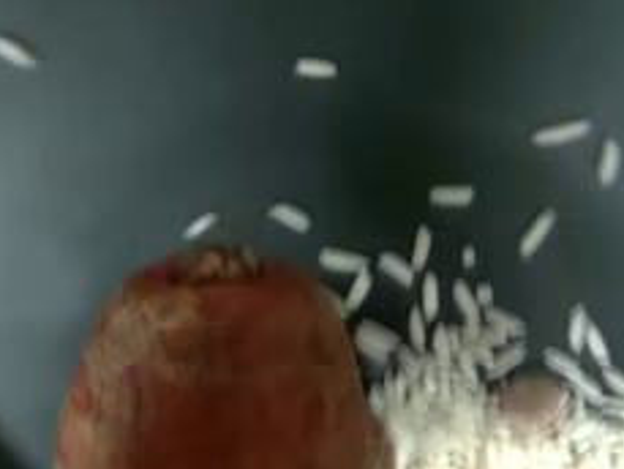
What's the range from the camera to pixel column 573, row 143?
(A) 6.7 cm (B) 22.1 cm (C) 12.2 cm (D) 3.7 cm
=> C
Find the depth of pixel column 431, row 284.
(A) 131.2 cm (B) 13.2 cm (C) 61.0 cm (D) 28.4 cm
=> B
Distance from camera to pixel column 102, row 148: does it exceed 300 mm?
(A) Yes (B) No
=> B
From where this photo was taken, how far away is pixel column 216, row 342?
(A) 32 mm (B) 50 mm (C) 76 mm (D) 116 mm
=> C
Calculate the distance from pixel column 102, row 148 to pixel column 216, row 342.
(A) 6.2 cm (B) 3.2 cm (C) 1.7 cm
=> A
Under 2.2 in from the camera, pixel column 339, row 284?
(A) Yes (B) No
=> B
